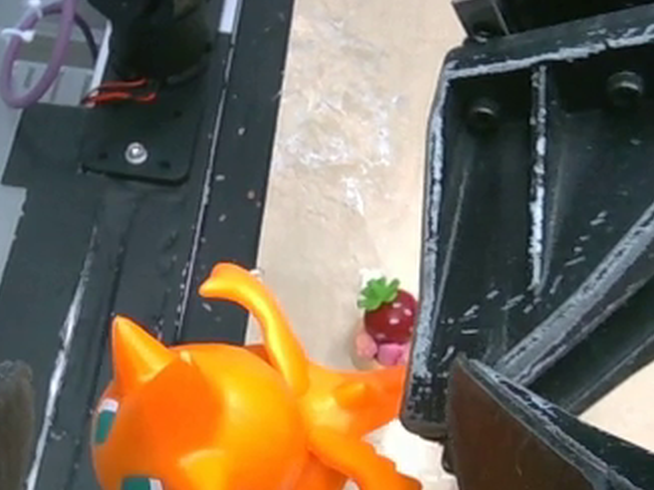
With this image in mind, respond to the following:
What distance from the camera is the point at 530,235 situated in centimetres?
16.2

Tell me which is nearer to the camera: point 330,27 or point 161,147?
point 161,147

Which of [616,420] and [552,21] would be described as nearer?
[552,21]

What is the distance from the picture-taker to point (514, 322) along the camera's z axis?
0.510 ft

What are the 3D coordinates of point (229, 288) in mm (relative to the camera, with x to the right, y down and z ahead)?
(-22, 10, 173)

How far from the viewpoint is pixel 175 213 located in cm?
49.2

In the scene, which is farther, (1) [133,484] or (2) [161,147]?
(2) [161,147]

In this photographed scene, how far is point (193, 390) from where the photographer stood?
0.445ft

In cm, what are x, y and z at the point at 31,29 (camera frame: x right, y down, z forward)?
(-20.7, -15.1, 53.9)

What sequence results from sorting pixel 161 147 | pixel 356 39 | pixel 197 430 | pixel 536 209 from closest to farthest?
pixel 197 430 → pixel 536 209 → pixel 161 147 → pixel 356 39

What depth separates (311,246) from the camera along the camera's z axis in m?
0.496

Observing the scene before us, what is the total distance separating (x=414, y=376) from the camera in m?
0.160

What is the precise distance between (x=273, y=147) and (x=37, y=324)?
0.630 feet

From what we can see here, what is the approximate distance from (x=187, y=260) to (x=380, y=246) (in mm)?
121

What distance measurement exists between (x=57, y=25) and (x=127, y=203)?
153 millimetres

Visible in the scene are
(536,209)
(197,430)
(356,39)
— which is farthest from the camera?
(356,39)

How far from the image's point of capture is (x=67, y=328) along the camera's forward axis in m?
0.444

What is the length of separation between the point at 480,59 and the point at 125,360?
101mm

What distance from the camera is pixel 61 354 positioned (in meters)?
0.436

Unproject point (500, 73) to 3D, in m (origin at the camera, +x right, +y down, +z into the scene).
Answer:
(0.037, -0.036, 0.175)

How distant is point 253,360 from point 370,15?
479mm

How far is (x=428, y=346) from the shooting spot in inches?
6.37

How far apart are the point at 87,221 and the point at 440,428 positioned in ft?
1.209
